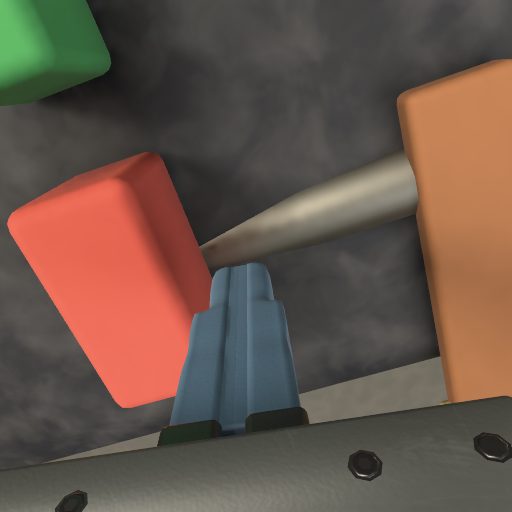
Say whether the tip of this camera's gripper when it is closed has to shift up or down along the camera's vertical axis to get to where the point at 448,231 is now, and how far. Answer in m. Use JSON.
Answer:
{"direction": "up", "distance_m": 0.030}

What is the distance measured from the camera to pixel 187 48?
213mm

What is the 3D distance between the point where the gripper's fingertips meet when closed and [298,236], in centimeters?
10.7

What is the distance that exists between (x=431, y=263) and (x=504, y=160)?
0.071 m

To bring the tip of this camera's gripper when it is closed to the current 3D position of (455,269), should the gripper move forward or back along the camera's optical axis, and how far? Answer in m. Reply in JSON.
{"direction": "forward", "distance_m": 0.094}

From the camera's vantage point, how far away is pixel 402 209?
0.789 ft

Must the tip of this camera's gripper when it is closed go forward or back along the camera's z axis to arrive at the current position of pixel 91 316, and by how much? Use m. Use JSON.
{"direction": "forward", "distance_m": 0.035}

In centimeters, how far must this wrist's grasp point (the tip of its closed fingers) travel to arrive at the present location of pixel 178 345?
6.2

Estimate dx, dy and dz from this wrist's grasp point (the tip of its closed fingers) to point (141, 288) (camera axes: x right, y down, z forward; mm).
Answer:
(-49, -1, 29)

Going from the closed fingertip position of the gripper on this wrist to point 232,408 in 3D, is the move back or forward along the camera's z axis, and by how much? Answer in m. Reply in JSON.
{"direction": "back", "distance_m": 0.069}

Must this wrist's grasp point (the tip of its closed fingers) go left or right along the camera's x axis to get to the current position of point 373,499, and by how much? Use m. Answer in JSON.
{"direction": "right", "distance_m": 0.019}

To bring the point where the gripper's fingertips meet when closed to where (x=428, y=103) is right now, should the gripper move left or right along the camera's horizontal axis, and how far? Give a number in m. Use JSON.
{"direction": "right", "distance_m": 0.094}

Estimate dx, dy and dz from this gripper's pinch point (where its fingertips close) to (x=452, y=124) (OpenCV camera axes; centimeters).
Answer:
(10.9, -8.6, 5.8)

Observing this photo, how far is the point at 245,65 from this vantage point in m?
0.217

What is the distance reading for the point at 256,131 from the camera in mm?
231

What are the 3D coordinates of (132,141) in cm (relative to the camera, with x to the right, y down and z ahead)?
(-7.3, -6.8, 23.2)

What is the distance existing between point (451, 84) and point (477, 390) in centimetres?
21.4

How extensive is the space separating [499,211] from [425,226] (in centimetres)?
4.2

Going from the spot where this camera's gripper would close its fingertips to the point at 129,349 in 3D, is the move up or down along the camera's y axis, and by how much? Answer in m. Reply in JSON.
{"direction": "down", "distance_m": 0.031}

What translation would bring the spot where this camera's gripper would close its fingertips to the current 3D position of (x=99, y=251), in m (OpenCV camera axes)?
(-0.065, -0.018, 0.021)
